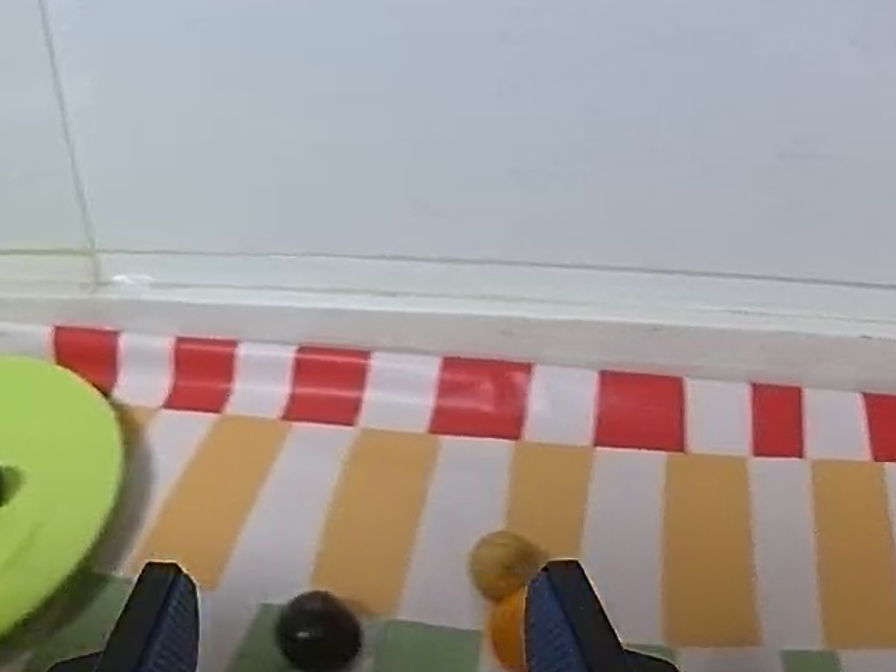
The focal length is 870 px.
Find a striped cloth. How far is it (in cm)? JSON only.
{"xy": [771, 650], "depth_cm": 27.4}
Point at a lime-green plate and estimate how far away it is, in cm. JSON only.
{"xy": [54, 492], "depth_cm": 35.9}
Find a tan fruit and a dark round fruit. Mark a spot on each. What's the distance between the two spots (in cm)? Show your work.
Tan fruit: pixel (503, 557), depth ≈ 29.8 cm
Dark round fruit: pixel (321, 630), depth ≈ 27.8 cm
Offset across the image ≈ 6.6 cm
Depth offset = 29.8 - 27.8 = 2.0 cm
Distance = sqrt(offset across the image^2 + depth offset^2) = sqrt(6.6^2 + 2.0^2) = 6.9 cm
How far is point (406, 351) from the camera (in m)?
0.41
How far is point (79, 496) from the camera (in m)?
0.35
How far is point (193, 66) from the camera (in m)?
0.37
